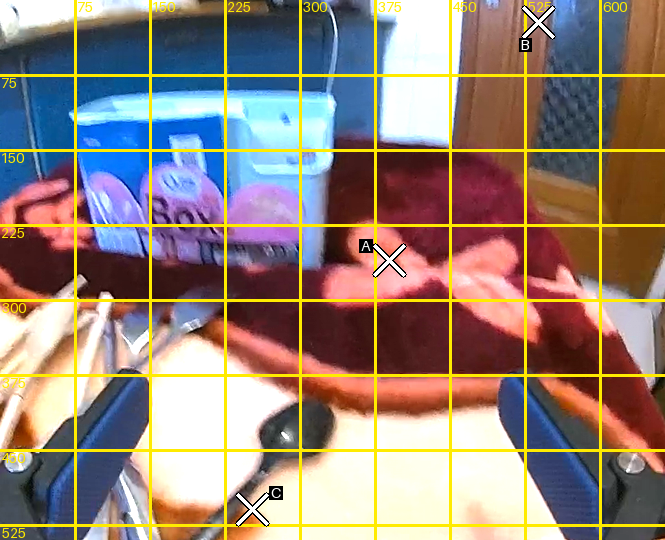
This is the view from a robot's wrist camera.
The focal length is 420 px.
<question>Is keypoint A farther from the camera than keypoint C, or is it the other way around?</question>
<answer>Keypoint A</answer>
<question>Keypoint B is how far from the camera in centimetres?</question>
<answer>104.3 cm</answer>
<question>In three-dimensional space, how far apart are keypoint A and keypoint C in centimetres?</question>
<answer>22.6 cm</answer>
